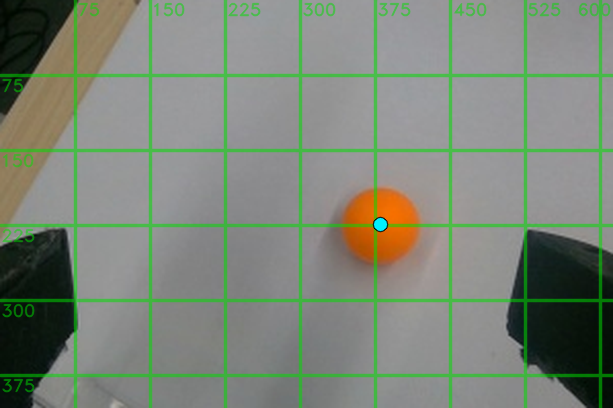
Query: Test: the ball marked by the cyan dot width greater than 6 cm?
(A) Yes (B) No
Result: B
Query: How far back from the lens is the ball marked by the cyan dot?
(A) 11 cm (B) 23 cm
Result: B
